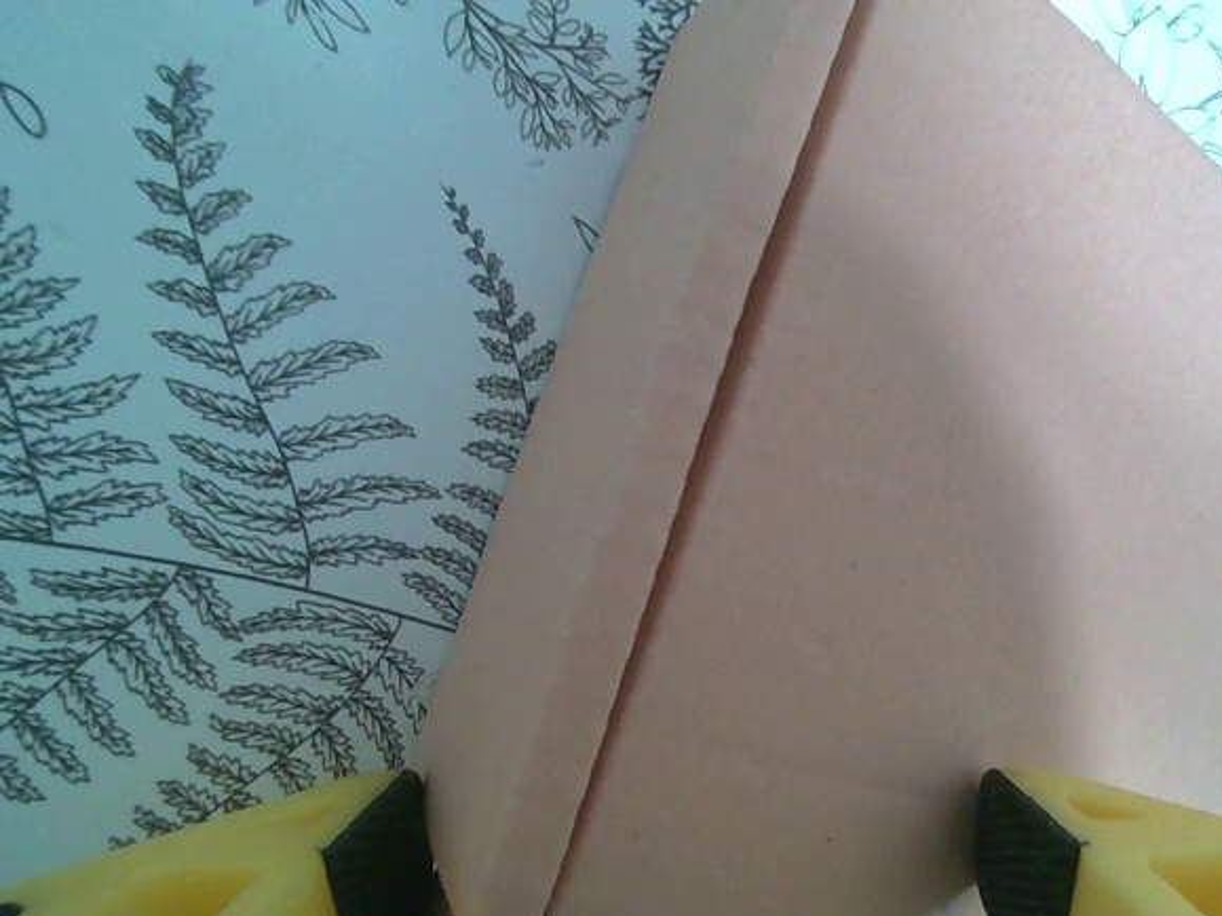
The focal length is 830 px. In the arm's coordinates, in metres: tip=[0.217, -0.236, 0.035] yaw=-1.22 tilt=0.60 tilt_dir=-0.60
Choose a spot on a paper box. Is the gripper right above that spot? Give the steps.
Paper box: at (936, 469)
Where the gripper would land: (698, 808)
Gap right in the image ≈ 0.025 m
Gap up in the image ≈ 0.039 m
Image right, in the arm's axes = (cos(yaw), sin(yaw)) = (cos(-1.22), sin(-1.22)) = (0.344, -0.939)
Image up, in the arm's axes = (-sin(yaw), cos(yaw)) = (0.939, 0.344)
Move = gap right · image right + gap up · image up = 0.025 · (0.344, -0.939) + 0.039 · (0.939, 0.344) = (0.045, -0.010) m
New position = tip + move = (0.217, -0.236) + (0.045, -0.010) = (0.262, -0.246) m
Length of the move = √(0.045² + (-0.010)²) = 0.046 m
Lined up (within 0.02 m)? 0.046 ≥ 0.02, so no
